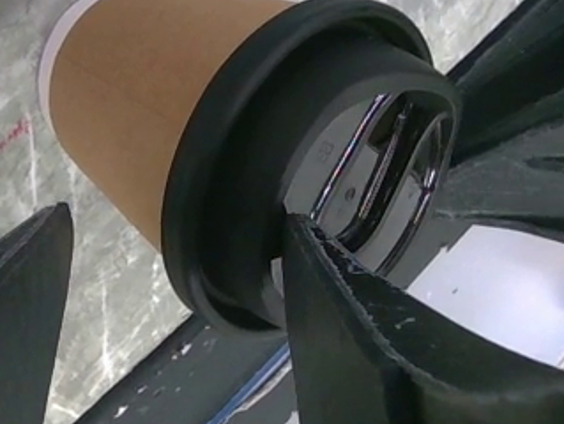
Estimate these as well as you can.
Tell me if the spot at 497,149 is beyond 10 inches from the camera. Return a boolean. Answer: False
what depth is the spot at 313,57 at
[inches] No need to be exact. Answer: 6 inches
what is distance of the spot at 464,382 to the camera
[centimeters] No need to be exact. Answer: 7 centimeters
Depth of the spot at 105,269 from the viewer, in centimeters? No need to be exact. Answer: 26 centimeters
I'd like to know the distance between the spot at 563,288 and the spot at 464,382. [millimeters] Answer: 680 millimeters
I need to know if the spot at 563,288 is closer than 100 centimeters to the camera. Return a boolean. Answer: True
